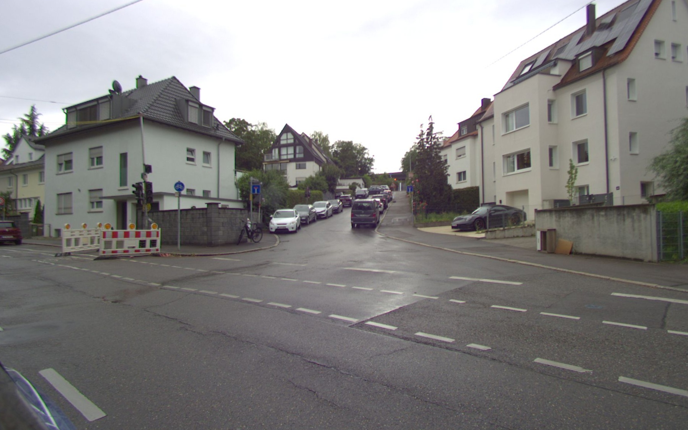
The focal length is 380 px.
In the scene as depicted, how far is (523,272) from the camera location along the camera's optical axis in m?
8.72

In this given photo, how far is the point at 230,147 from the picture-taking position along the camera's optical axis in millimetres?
30807

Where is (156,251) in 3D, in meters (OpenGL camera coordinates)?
(-7.61, -1.42, -15.45)

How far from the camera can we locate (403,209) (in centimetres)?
4274

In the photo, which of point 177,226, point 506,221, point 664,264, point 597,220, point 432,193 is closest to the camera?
point 664,264

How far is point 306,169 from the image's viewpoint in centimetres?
6844

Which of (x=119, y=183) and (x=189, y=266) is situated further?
(x=119, y=183)

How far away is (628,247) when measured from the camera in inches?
426

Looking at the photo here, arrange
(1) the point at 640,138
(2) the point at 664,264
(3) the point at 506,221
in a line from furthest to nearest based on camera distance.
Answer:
(1) the point at 640,138
(3) the point at 506,221
(2) the point at 664,264

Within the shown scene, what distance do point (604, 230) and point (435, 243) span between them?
6.91 metres

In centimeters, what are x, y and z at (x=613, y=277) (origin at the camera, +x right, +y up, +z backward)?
(565, -127, -805)

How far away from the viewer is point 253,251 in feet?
53.0

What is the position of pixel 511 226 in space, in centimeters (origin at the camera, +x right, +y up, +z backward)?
(880, -58, -2010)

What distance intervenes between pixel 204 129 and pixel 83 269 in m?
18.3

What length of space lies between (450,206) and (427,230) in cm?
882

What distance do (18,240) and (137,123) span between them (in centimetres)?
966

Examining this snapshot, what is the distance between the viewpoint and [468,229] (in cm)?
2076

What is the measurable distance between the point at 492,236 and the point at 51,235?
105 feet

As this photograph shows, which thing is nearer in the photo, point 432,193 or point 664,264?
point 664,264

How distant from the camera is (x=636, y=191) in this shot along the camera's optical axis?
2146 centimetres

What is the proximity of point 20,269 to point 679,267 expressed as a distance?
18.0 metres

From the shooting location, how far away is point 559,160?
992 inches
